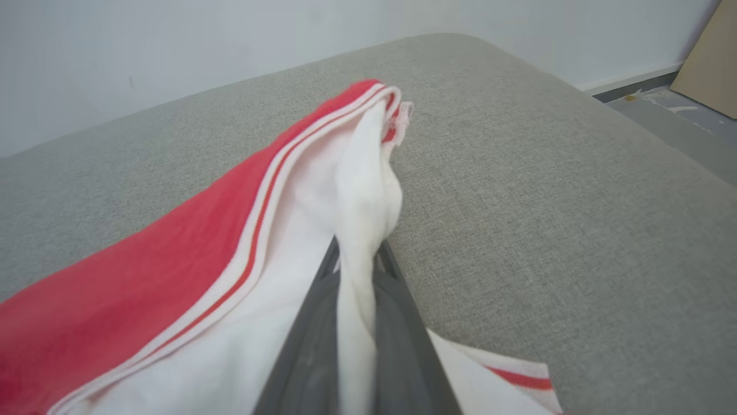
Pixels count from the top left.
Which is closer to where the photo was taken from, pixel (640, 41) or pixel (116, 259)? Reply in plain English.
Between pixel (640, 41) and pixel (116, 259), the one closer to the camera is pixel (116, 259).
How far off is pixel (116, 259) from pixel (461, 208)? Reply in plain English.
Pixel (461, 208) and pixel (116, 259) are 195mm apart.
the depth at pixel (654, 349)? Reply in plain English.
The camera's distance to pixel (654, 349) comes out to 106mm.
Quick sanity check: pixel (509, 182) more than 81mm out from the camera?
yes
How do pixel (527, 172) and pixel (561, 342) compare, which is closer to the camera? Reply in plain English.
When pixel (527, 172) and pixel (561, 342) are compared by distance to the camera, the closer is pixel (561, 342).
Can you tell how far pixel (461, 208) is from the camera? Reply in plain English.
The camera sees pixel (461, 208) at a depth of 154mm.
